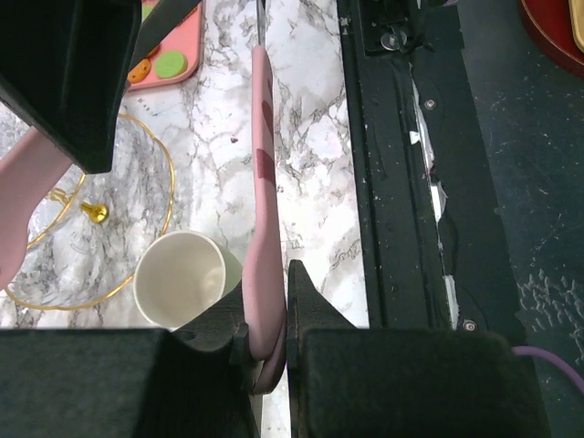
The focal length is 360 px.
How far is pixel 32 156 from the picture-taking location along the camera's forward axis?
0.499 feet

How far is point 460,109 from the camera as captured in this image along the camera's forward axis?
1.292ft

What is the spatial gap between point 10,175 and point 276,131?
311 mm

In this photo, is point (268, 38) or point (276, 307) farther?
point (268, 38)

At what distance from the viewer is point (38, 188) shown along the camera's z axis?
0.521ft

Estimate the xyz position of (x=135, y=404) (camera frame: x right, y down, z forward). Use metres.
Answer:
(-0.014, 0.016, 0.030)

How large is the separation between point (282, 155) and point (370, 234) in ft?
0.454

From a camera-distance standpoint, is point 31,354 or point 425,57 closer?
point 31,354

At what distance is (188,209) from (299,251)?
0.471ft

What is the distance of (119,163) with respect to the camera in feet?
1.501

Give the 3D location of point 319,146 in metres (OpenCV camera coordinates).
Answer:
(0.029, -0.089, 0.414)

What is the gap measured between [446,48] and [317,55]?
0.155m

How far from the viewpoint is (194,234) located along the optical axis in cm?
29.8

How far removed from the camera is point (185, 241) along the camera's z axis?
0.315m

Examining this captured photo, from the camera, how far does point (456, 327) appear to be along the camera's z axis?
33.3 cm

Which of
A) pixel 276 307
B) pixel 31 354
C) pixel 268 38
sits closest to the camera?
pixel 31 354

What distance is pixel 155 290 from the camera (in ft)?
1.031
